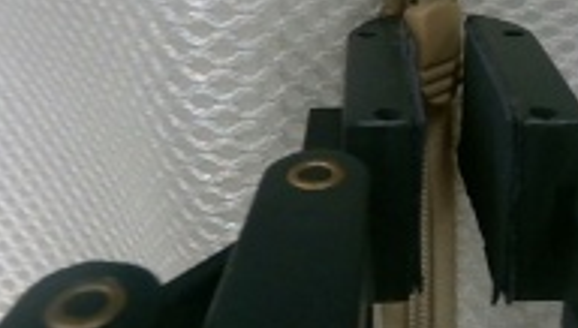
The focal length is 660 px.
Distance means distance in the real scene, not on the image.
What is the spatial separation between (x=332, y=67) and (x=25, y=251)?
99mm

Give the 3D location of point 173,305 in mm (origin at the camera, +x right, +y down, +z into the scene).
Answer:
(-11, 13, 67)

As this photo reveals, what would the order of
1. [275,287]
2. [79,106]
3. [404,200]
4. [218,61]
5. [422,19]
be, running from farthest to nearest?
[79,106] → [218,61] → [422,19] → [404,200] → [275,287]

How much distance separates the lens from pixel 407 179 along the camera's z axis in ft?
0.266

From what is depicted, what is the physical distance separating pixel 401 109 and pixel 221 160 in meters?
0.063

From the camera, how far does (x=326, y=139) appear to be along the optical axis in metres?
0.094

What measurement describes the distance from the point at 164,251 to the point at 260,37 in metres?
0.061

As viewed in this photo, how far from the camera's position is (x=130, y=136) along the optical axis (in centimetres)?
15.8

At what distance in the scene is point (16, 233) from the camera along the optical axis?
17.8 centimetres

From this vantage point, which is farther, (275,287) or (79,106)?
(79,106)

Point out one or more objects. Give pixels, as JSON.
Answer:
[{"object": "mesh bag", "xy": [58, 43]}, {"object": "tan zipper", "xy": [428, 239]}]

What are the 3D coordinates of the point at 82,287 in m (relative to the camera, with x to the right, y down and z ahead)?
(-0.019, 0.012, 0.068)

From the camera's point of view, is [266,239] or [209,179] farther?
[209,179]

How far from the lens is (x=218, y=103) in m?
0.134

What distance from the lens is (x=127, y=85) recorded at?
15.4 cm

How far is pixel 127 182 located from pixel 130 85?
0.078ft

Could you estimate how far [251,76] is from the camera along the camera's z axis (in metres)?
0.128

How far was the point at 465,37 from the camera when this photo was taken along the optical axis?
102 mm
